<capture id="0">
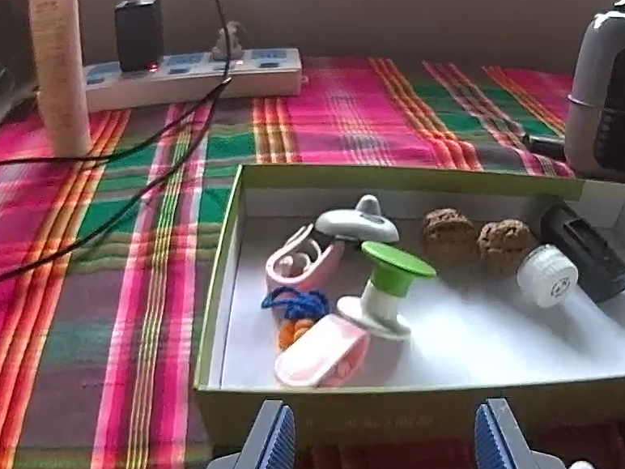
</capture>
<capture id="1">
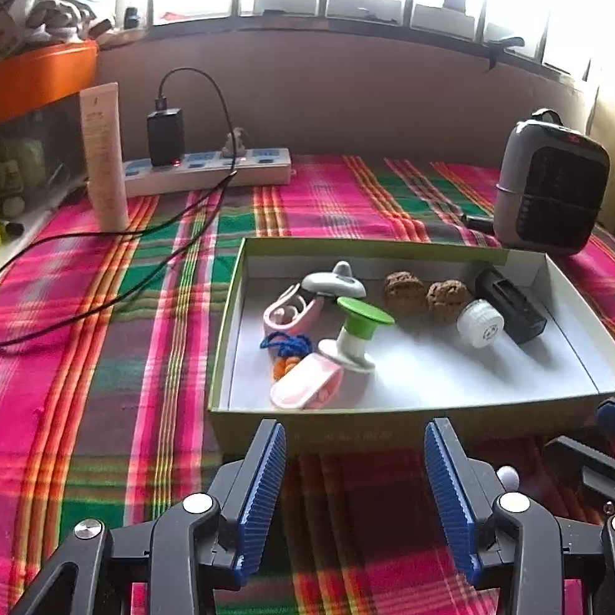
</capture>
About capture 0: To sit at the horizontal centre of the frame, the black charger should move left.
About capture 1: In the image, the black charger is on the right.
